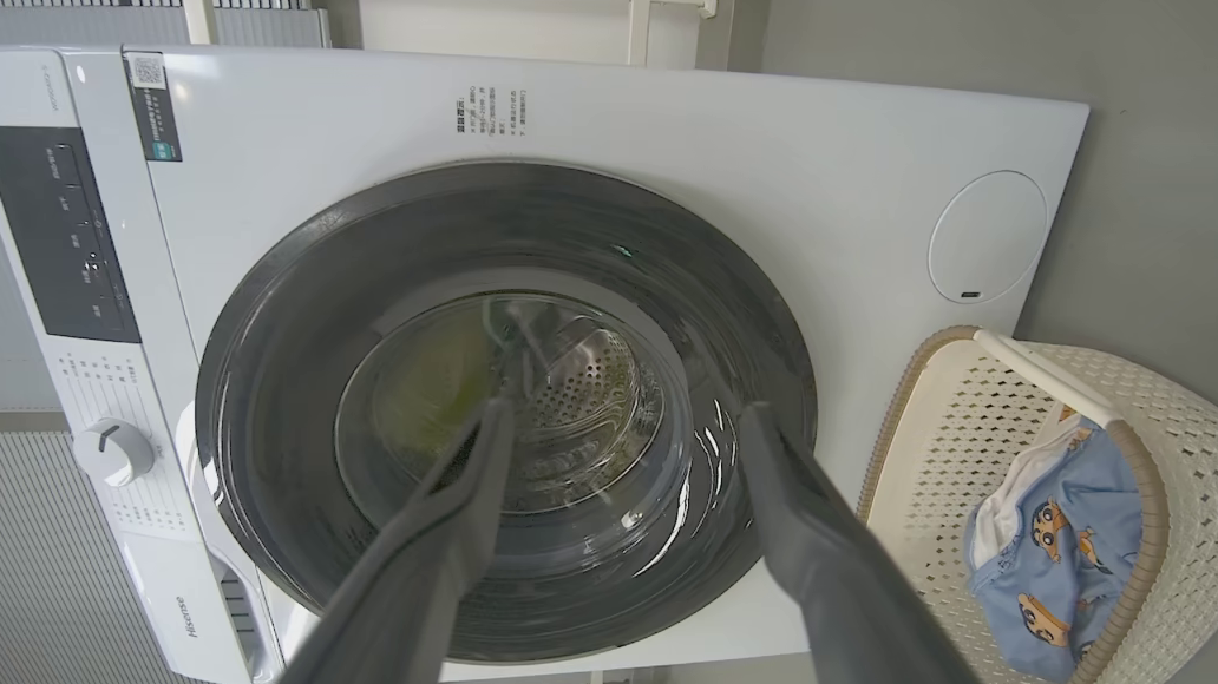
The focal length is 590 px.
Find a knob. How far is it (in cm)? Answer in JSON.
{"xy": [112, 452], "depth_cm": 41.9}
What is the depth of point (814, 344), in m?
0.461
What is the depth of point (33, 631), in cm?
136.2
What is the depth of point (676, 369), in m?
0.450
